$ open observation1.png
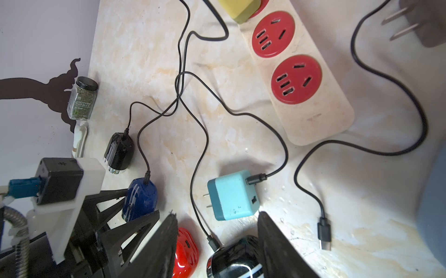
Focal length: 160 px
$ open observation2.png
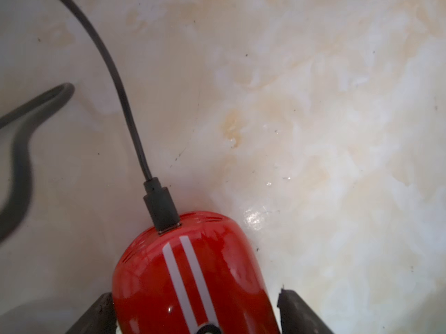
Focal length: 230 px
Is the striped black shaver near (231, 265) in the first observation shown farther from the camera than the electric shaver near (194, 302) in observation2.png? yes
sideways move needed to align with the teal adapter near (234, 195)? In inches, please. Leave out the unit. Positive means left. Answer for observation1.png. -0.6
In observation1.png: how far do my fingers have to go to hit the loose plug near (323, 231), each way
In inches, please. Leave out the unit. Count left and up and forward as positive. [-3.5, -1.6, 0.9]
